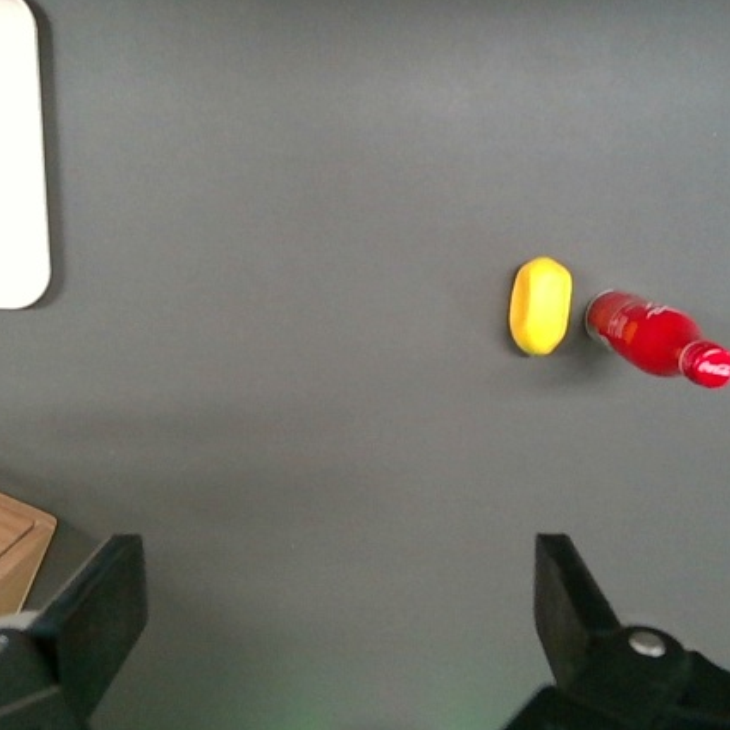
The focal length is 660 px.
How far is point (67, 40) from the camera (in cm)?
54.6
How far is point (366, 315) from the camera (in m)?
0.587
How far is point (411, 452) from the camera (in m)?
0.607
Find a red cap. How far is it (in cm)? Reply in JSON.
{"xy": [706, 363], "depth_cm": 40.5}
